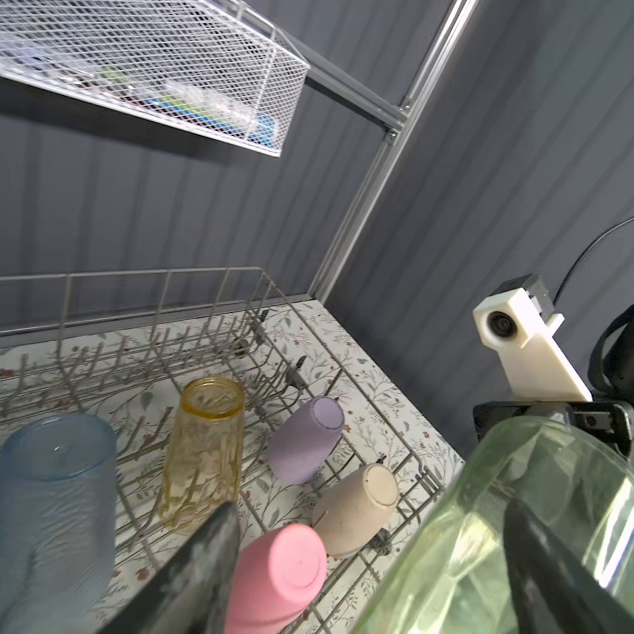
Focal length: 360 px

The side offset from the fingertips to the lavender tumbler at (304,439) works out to 82 mm to the left.
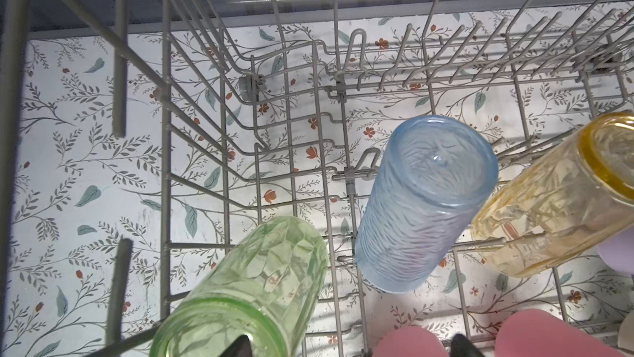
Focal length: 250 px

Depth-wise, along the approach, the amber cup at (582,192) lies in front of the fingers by 82 mm.
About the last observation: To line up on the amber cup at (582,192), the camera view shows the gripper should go up.
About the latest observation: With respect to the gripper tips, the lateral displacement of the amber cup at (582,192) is 148 mm to the right.
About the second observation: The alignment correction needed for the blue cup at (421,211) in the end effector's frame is 40 mm to the right and 23 mm up.
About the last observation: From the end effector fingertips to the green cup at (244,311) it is 53 mm.
